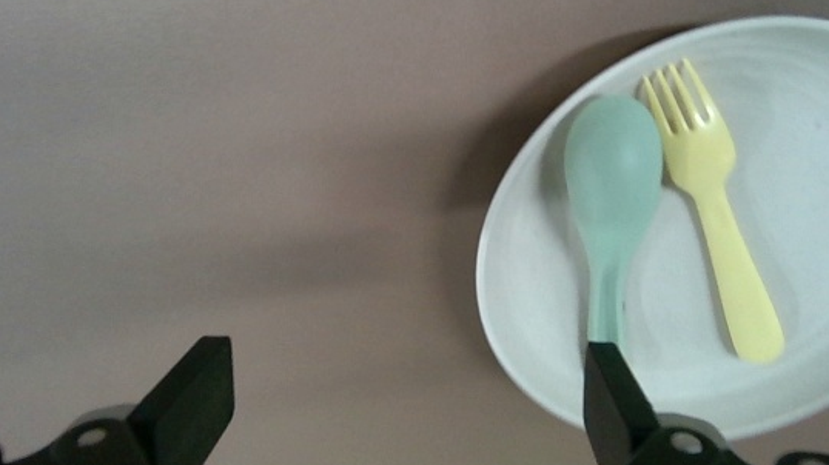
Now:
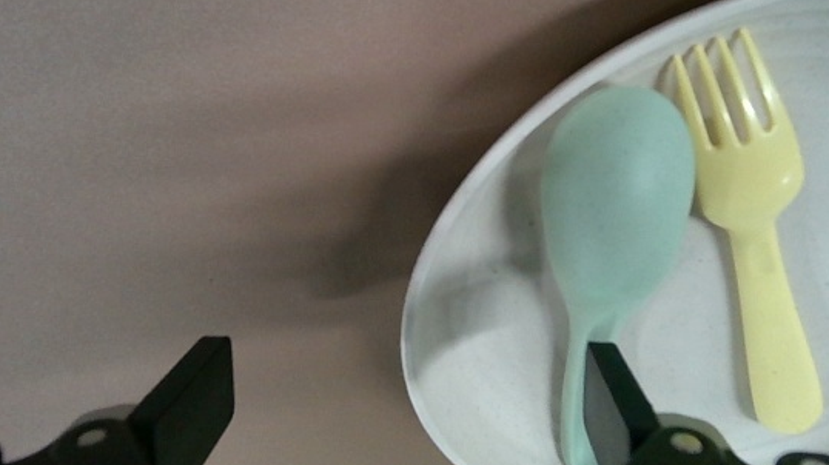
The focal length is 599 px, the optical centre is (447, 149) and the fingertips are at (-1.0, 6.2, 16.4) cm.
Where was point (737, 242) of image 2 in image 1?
[699, 203]
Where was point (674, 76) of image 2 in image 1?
[644, 89]
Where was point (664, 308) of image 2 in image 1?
[656, 260]
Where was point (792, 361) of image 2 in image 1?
[754, 299]
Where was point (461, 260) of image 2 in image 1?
[511, 221]
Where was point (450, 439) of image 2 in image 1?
[510, 359]
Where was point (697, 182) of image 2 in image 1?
[665, 160]
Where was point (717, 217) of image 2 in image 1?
[682, 185]
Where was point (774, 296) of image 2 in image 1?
[733, 247]
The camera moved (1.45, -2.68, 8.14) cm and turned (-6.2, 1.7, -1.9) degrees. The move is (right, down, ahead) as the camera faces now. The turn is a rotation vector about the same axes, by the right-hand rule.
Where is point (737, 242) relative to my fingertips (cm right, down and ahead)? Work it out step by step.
Match in image 1: (699, 203)
Lens distortion: small
With the camera's turn undone = (699, 203) rotated by (6.2, -1.7, 1.9) degrees = (676, 146)
Disparity in y = 146 - 242 = -96 px
Pixels from centre = 146 - 149 = -3 px
Depth = (focal length * move down - pixels from centre * move ahead) / disparity = (599 * (-2.68) - (-3) * 8.14) / (-96) = (-1605.32 - (-24.42)) / (-96) = -1580.9 / (-96) = 16.5 cm
Right of the camera = (x - centre x) * depth / focal length = (737 - 447) * 16.5 / 599 = 8.0 cm
Down from the camera = (y - centre y) * depth / focal length = (242 - 149) * 16.5 / 599 = 2.6 cm
Offset = (right, down, depth) - fingertips = (8.0, 2.6, 16.5) - (-1.0, 6.2, 16.4) = (9.0, -3.6, 0.1) cm
Between the fingers? no
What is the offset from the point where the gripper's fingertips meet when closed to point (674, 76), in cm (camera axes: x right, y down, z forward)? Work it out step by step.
Match in image 1: (644, 89)
Lens distortion: small
With the camera's turn undone = (644, 89) rotated by (6.2, -1.7, 1.9) degrees = (630, 30)
Disparity in y = 30 - 76 = -46 px
Pixels from centre = 30 - 149 = -119 px
Depth = (focal length * move down - pixels from centre * move ahead) / disparity = (599 * (-2.68) - (-119) * 8.14) / (-46) = (-1605.32 - (-968.66)) / (-46) = -636.66 / (-46) = 13.8 cm
Right of the camera = (x - centre x) * depth / focal length = (674 - 447) * 13.8 / 599 = 5.2 cm
Down from the camera = (y - centre y) * depth / focal length = (76 - 149) * 13.8 / 599 = -1.7 cm
Offset = (right, down, depth) - fingertips = (5.2, -1.7, 13.8) - (-1.0, 6.2, 16.4) = (6.2, -7.9, -2.6) cm
Between the fingers? no
